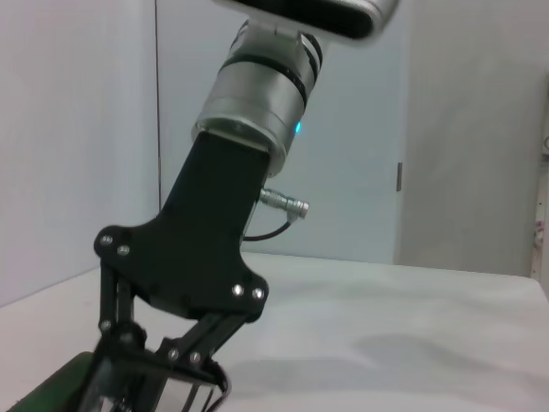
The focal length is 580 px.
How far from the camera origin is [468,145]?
1892 mm

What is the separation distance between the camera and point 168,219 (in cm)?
30.8

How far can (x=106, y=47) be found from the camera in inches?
30.29

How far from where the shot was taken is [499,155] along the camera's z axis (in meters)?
1.892

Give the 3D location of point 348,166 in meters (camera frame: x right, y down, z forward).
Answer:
(0.110, -0.059, 0.855)

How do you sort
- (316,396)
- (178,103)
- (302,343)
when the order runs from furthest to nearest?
1. (178,103)
2. (302,343)
3. (316,396)

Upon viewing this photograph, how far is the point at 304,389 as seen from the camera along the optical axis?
1.517 feet

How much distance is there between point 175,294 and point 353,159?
59.7 cm

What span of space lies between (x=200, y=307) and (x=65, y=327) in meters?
0.350

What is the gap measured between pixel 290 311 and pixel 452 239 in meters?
1.438

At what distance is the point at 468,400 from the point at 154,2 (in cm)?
71.4

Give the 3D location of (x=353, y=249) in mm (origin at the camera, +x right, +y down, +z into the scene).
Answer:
(120, 66, 876)

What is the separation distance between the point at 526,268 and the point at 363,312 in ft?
4.950

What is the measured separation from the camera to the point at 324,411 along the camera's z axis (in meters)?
0.430

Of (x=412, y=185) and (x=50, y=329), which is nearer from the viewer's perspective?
(x=50, y=329)

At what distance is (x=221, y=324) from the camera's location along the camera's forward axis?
0.290m

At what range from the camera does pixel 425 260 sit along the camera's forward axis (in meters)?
1.984

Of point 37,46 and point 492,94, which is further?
point 492,94

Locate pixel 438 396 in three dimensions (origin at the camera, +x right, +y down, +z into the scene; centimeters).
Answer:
(12.9, 14.9, 45.7)

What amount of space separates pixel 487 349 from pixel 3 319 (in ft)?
1.586

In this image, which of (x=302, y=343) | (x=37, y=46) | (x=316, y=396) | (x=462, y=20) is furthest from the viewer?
(x=462, y=20)

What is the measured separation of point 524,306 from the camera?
67.8cm

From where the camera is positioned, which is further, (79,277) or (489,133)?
(489,133)
